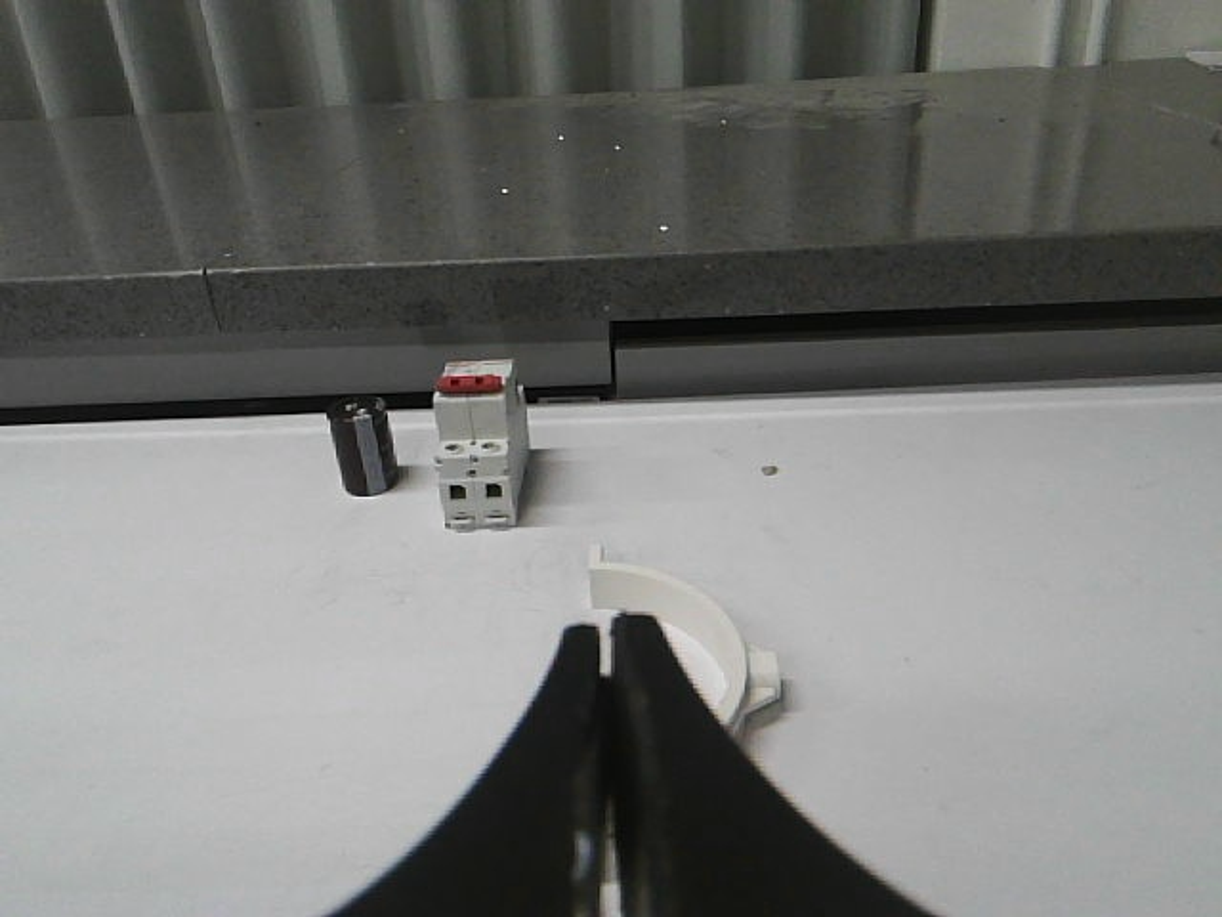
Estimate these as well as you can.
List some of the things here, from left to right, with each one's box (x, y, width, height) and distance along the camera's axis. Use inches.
- black cylinder: [327, 395, 72, 102], 18.8 in
- white circuit breaker: [433, 359, 96, 172], 17.7 in
- white curved plastic part: [588, 544, 193, 188], 13.5 in

